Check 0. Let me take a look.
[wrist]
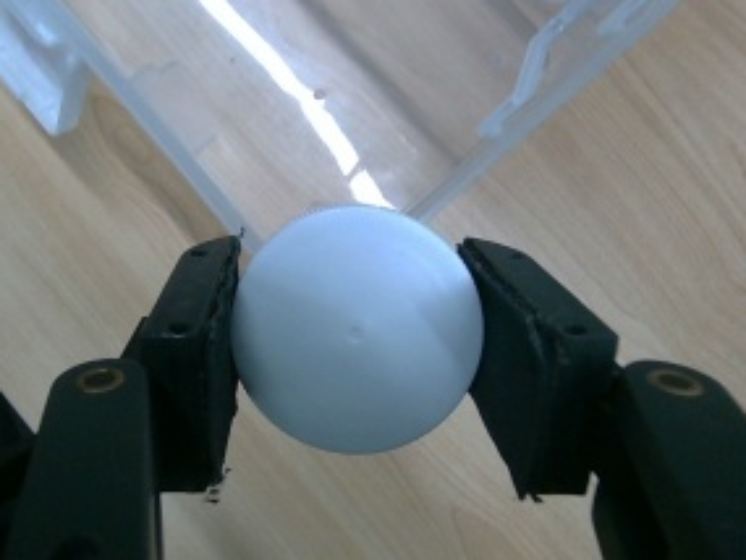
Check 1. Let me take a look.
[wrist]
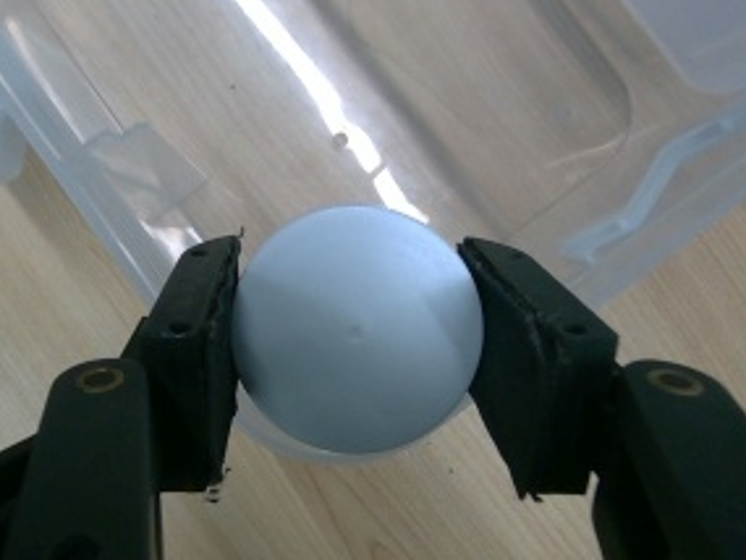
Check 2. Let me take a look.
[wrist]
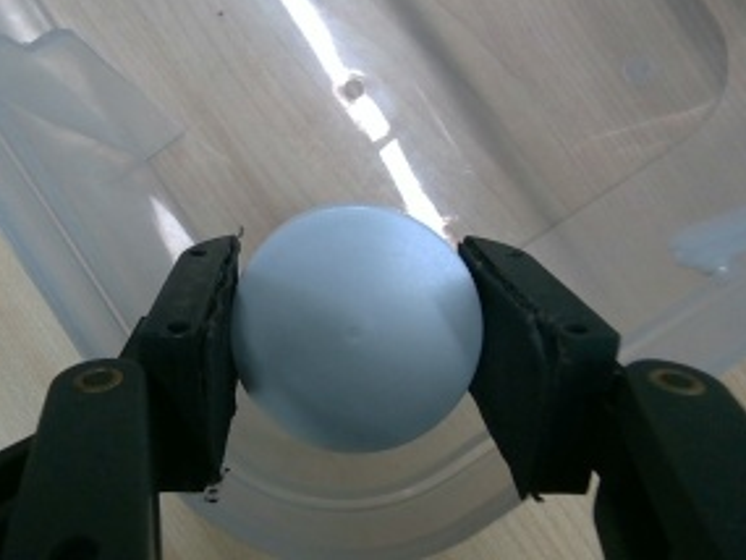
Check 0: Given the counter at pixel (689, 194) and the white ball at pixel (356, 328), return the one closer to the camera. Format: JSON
{"value": "white ball"}
